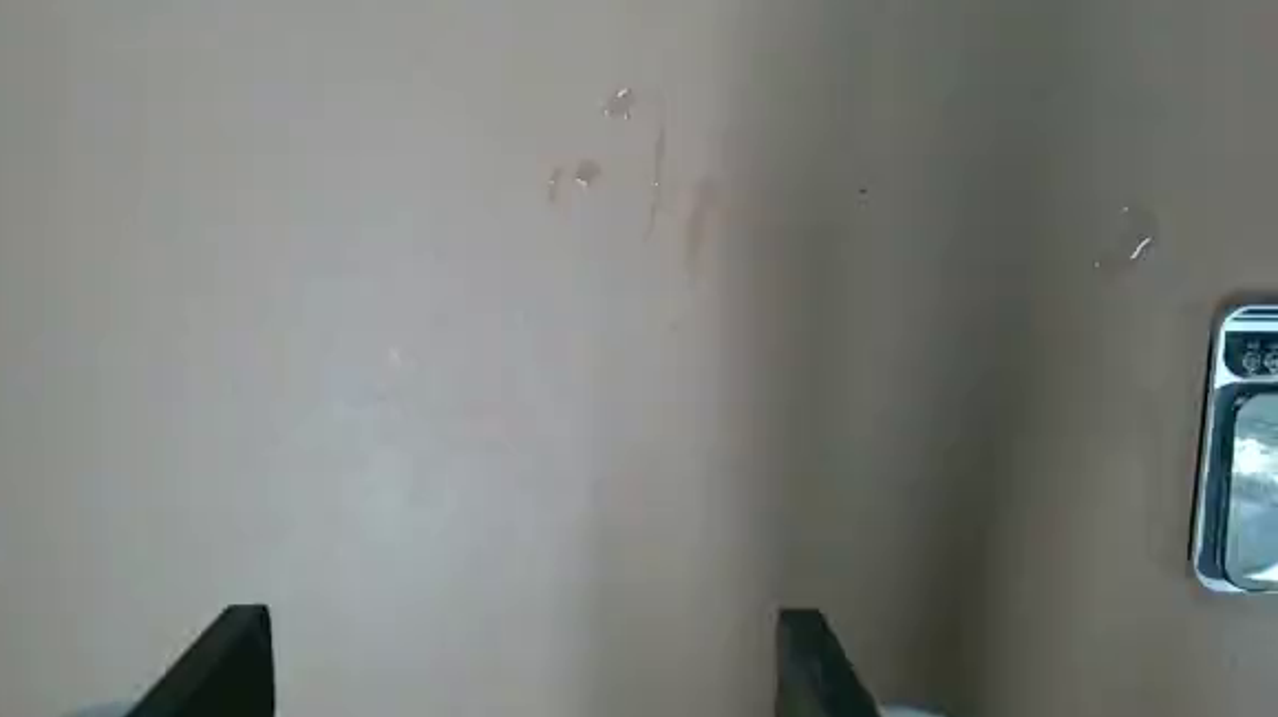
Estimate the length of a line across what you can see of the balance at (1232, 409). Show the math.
Real span ≈ 20.3 cm
Endpoints: (1232, 305), (1232, 592)
Span in the image = 592 - 305 = 287 px
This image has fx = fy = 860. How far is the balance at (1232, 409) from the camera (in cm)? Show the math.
Distance = focal length × real span / span in the image = 860 × 20.3 / 287 = 60.8 cm
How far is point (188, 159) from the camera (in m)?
0.602
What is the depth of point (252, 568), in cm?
63.9
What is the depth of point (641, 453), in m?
0.620
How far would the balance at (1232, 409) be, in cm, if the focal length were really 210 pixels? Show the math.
Distance = focal length × real span / span in the image = 210 × 20.3 / 287 = 14.9 cm
